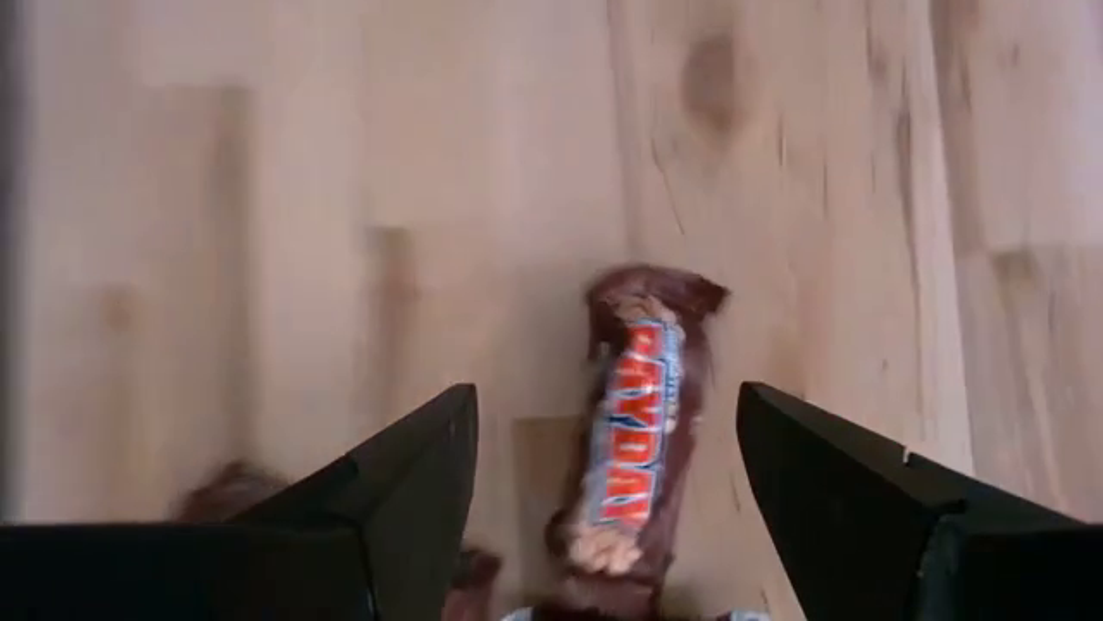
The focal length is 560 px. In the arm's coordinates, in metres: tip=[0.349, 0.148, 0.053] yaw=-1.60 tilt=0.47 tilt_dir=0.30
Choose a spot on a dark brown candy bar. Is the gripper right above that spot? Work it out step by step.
Dark brown candy bar: at (636, 439)
Where the gripper would land: (626, 394)
Offset right in the picture ≈ 0.002 m
Offset up in the picture ≈ -0.011 m
Picture right, in the arm's axes = (cos(yaw), sin(yaw)) = (cos(-1.60), sin(-1.60)) = (-0.029, -1.000)
Picture up, in the arm's axes = (-sin(yaw), cos(yaw)) = (1.000, -0.029)
Move = offset right × picture right + offset up × picture up = 0.002 × (-0.029, -1.000) + (-0.011) × (1.000, -0.029) = (-0.011, -0.002) m
New position = tip + move = (0.349, 0.148) + (-0.011, -0.002) = (0.338, 0.146) m
Length of the move = √((-0.011)² + (-0.002)²) = 0.011 m
Lined up (within 0.02 m)? 0.011 < 0.02, so yes
